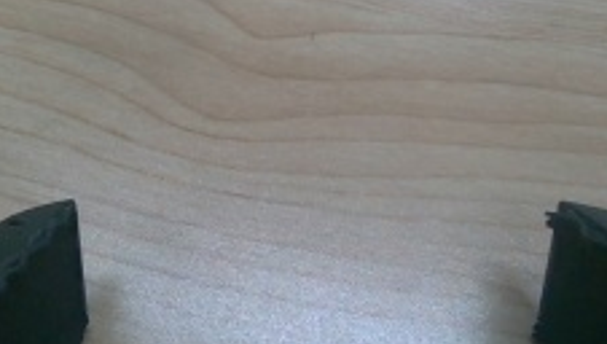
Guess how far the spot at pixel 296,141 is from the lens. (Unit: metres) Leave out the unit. 0.123
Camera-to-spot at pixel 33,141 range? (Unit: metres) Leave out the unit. 0.119
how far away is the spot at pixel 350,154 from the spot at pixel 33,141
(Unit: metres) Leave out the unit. 0.066
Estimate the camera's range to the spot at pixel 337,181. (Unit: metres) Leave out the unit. 0.119
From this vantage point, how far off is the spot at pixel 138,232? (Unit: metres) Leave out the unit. 0.110
